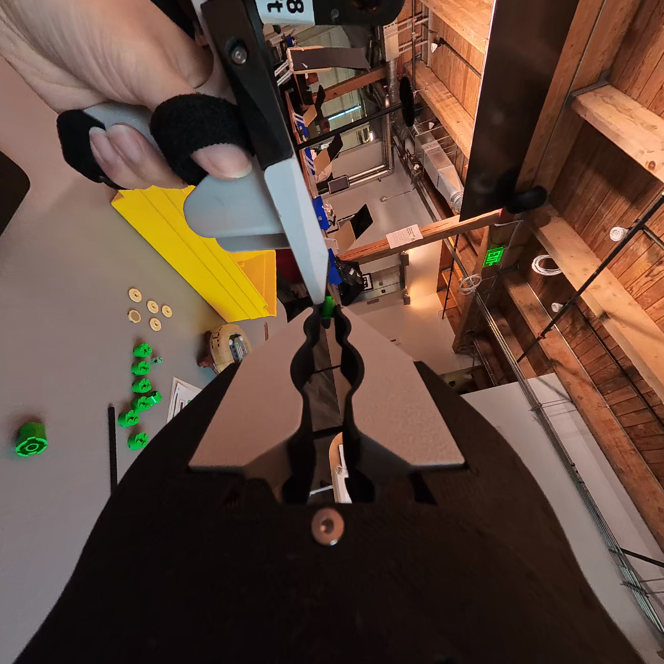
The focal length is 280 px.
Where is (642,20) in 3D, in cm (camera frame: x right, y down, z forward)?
(226.5, -227.7, 203.5)

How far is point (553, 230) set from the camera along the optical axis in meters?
3.256

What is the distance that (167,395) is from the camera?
1.189ft

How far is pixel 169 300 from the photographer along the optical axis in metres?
0.415

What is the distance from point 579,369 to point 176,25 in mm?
4909

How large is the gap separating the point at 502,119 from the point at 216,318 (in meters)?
3.300

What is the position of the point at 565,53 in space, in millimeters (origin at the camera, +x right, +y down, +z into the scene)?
(1850, -2202, 2202)

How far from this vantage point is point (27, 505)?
0.205 meters

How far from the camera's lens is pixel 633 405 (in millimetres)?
3065

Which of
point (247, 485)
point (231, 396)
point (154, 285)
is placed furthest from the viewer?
point (154, 285)

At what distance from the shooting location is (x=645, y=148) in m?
2.017

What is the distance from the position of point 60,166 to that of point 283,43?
4.423m

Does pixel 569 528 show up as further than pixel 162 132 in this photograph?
Yes

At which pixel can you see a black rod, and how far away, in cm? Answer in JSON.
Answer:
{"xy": [112, 449], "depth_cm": 27.3}

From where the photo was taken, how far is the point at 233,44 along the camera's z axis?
0.101m

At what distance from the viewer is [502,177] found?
305.7cm

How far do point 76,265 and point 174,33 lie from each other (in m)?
0.274

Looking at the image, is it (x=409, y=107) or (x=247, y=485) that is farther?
(x=409, y=107)
